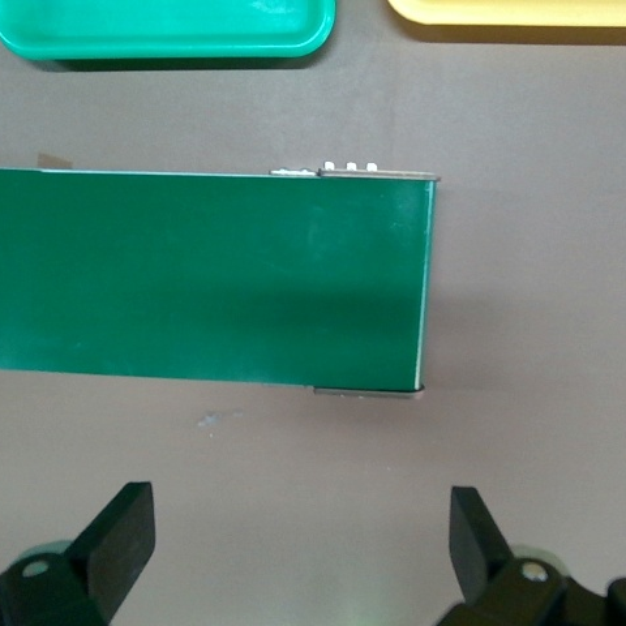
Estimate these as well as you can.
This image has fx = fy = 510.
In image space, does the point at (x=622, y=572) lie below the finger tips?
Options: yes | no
yes
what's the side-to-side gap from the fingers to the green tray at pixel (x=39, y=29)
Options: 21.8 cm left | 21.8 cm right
21.8 cm left
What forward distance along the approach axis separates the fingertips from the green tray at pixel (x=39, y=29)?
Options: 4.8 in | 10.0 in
10.0 in
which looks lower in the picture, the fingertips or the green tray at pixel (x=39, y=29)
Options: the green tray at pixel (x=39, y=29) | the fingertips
the fingertips
